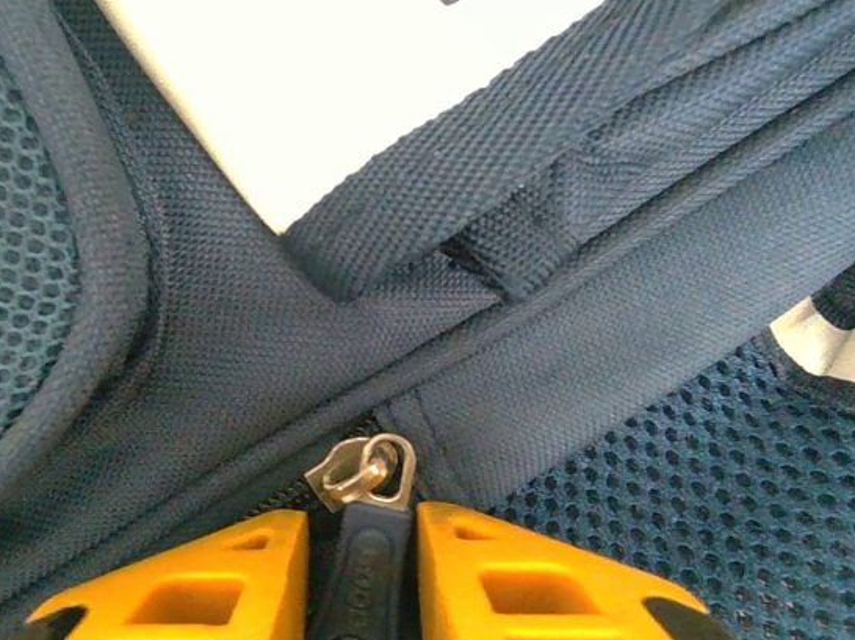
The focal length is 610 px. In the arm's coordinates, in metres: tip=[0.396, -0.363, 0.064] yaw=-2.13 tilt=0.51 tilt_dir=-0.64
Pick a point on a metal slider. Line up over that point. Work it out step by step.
Metal slider: pixel (362, 468)
Where the gripper would land: (357, 531)
Offset right in the picture ≈ 0.001 m
Offset up in the picture ≈ 0.012 m
Picture right, in the arm's axes = (cos(yaw), sin(yaw)) = (cos(-2.13), sin(-2.13)) = (-0.531, -0.848)
Picture up, in the arm's axes = (-sin(yaw), cos(yaw)) = (0.848, -0.531)
Move = offset right · picture right + offset up · picture up = 0.001 · (-0.531, -0.848) + 0.012 · (0.848, -0.531) = (0.010, -0.007) m
New position = tip + move = (0.396, -0.363) + (0.010, -0.007) = (0.406, -0.370) m
Length of the move = √(0.010² + (-0.007)²) = 0.012 m
Already lined up (within 0.02 m)? 0.012 < 0.02, so yes
